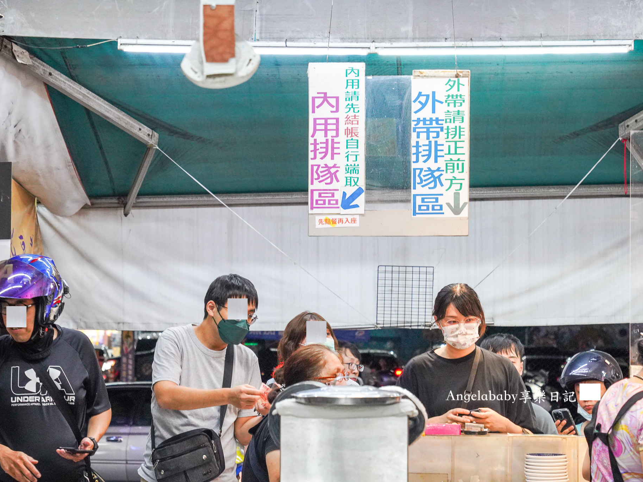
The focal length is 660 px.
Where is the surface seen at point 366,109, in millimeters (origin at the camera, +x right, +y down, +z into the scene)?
(254, -749, 3760)

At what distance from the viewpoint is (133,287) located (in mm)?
5433

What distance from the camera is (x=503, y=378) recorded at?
10.9ft

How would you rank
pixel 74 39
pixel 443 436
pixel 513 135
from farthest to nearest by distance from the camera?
pixel 513 135
pixel 74 39
pixel 443 436

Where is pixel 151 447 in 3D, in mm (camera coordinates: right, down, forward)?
(-820, 995, 3189)

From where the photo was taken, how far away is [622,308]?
5341 mm

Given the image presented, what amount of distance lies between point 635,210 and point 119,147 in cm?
353

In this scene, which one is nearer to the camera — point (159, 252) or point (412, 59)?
point (412, 59)

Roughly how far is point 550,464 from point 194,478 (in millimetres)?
1559

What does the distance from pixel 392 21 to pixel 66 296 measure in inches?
103

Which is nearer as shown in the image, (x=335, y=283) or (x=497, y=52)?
(x=497, y=52)

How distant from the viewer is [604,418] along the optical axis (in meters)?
2.30

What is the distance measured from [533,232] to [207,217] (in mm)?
2623

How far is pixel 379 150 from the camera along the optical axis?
12.3 feet

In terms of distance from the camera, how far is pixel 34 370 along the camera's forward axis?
2872 millimetres

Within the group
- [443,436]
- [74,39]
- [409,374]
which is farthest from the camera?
[74,39]

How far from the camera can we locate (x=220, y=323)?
10.9 feet

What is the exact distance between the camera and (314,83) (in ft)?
12.3

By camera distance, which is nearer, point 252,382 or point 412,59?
point 252,382

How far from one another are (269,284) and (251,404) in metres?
2.51

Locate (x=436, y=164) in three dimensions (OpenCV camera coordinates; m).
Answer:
(0.64, -0.42, 3.68)

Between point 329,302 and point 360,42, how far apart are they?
7.32 feet

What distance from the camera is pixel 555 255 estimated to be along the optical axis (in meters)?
5.37
